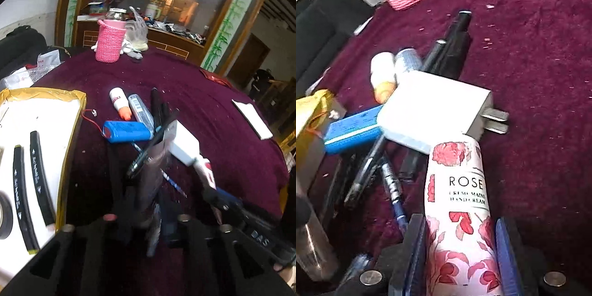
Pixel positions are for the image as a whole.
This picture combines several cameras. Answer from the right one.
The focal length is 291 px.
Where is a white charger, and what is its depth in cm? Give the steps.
Pixel: (436, 117)
Opposite edges: (386, 102), (503, 133)
Size in the image = sqrt((503 - 386)^2 + (133 - 102)^2) = 121 px
Physical size ≈ 7.3 cm
Depth = focal length * physical size / size in the image = 291 * 7.3 / 121 = 17.6 cm
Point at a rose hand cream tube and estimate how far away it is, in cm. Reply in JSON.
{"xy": [464, 248], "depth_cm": 10.7}
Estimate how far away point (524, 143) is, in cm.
15.8
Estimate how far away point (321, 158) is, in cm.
26.7
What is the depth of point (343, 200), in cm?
21.1
